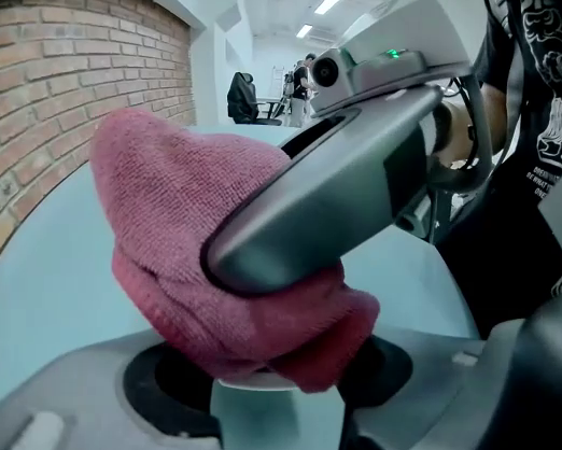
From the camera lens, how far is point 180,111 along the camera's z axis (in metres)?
0.877

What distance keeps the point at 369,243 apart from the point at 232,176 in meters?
0.163

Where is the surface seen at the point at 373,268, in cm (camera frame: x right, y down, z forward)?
(8.9, 4.1, 14.3)

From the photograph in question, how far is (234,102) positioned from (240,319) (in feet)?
8.248

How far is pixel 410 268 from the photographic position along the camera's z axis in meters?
0.148

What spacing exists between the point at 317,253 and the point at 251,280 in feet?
0.084

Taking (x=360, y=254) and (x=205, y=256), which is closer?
(x=205, y=256)

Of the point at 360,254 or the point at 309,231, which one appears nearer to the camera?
the point at 309,231

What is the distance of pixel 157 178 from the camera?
0.049 m

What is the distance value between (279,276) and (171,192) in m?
0.050

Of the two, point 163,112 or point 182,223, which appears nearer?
point 182,223

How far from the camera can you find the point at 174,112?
81.5 centimetres

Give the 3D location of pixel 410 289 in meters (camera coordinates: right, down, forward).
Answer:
(0.127, 0.060, 0.129)

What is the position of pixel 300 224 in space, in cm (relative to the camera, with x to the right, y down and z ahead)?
(0.6, 0.0, 5.1)

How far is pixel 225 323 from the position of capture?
2.30 inches

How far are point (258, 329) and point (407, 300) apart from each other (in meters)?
0.140

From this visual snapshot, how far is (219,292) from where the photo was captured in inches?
2.31

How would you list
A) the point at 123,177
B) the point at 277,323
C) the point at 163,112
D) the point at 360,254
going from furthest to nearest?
the point at 163,112 → the point at 360,254 → the point at 277,323 → the point at 123,177

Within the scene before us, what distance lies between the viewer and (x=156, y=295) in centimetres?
5.2

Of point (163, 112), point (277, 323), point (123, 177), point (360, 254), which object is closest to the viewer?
point (123, 177)

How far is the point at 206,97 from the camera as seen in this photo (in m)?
1.081

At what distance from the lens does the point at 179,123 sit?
0.892m

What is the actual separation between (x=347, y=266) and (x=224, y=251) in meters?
0.126
